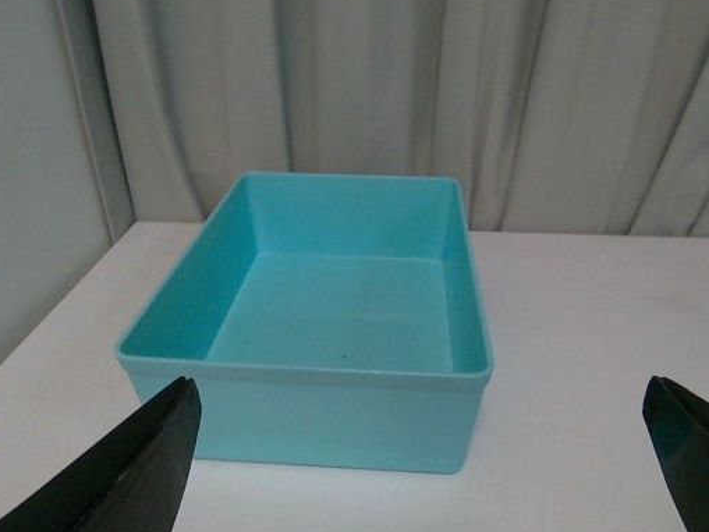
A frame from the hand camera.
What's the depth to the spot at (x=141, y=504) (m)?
approximately 0.080 m
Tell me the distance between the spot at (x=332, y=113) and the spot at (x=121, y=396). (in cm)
approximately 34.7 cm
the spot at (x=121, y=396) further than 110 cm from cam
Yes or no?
no
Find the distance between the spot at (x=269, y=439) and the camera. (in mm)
approximately 377 mm
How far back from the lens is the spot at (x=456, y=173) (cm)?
approximately 61.5 cm
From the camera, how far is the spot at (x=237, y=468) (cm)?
approximately 38.9 cm
